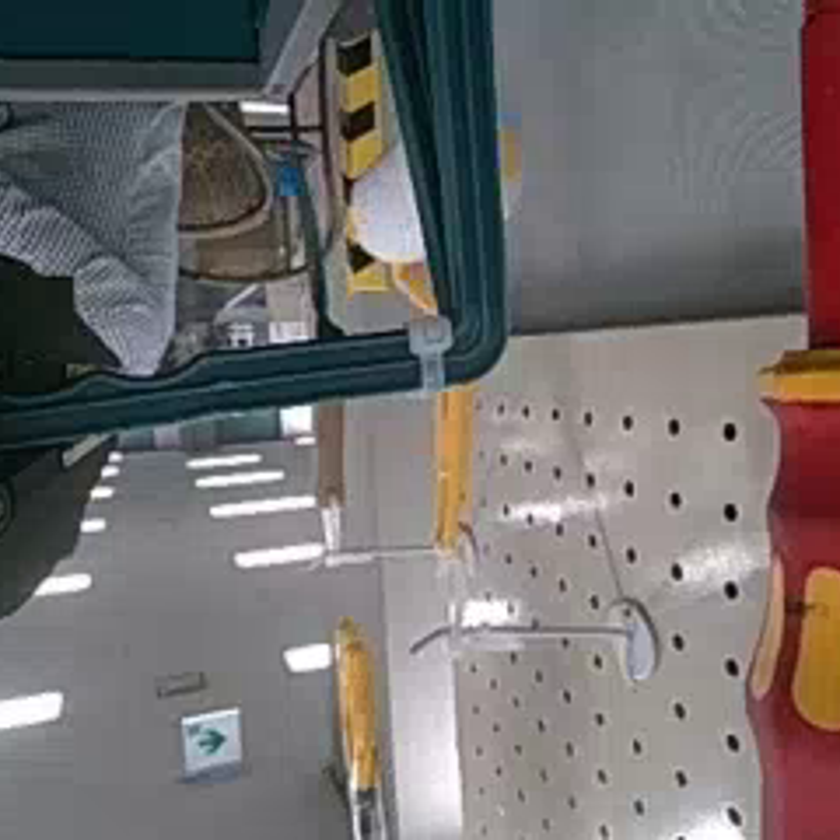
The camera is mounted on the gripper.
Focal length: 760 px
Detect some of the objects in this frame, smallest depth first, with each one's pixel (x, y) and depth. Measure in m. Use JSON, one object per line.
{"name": "metal pegboard hook", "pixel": [628, 624], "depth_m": 0.333}
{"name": "green exit sign", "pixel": [211, 743], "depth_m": 3.272}

